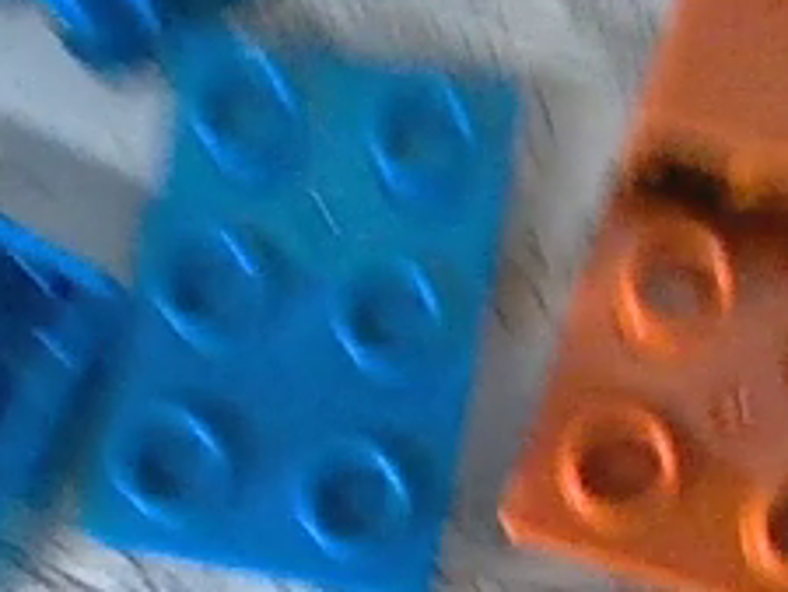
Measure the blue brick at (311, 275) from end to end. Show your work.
Physical span ≈ 4.6 cm
Opposite edges: (253, 570), (354, 65)
Span in pixels = √((354 - 253)² + (570 - 65)²) = 515 px
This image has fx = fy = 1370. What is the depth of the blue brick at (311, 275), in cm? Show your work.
Distance = focal length · physical span / span in pixels = 1370 · 4.6 / 515 = 12.2 cm
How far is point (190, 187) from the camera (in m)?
0.123
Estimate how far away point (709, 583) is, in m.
0.113
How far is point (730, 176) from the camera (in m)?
0.111
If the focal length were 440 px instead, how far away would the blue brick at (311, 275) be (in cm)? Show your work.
Distance = focal length · physical span / span in pixels = 440 · 4.6 / 515 = 3.9 cm
